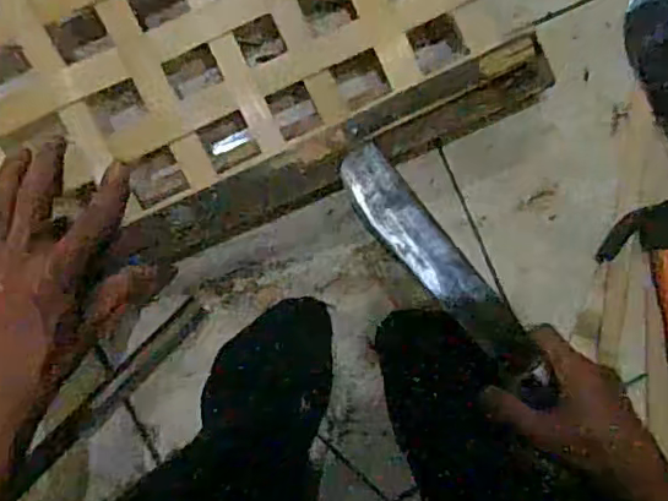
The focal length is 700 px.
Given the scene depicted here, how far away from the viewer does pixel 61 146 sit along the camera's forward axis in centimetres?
48.1

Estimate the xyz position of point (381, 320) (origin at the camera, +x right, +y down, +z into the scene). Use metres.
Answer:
(0.038, 0.054, 0.539)

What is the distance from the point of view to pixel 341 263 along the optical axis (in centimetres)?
53.9

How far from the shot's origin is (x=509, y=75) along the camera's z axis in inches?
19.39

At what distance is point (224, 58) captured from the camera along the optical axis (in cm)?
48.7

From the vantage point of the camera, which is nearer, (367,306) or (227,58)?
(227,58)

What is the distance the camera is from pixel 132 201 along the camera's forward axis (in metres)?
0.486

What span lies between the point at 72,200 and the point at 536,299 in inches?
13.54

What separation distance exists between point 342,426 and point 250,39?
290 mm

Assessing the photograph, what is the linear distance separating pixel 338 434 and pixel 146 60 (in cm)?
30.1

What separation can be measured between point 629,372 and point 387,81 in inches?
12.04

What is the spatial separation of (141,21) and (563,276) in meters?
0.359

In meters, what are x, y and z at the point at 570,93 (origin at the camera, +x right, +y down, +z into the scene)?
(0.188, -0.124, 0.545)

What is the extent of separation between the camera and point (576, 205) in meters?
0.539

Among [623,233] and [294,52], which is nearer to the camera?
[294,52]

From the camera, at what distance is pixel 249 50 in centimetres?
48.5

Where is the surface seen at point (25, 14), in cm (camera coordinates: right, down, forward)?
(-19.5, -15.0, 47.6)

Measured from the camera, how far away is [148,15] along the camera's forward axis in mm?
483

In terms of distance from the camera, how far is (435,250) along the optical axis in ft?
1.635

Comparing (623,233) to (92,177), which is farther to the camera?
(623,233)

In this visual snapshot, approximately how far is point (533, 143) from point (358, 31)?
0.536ft
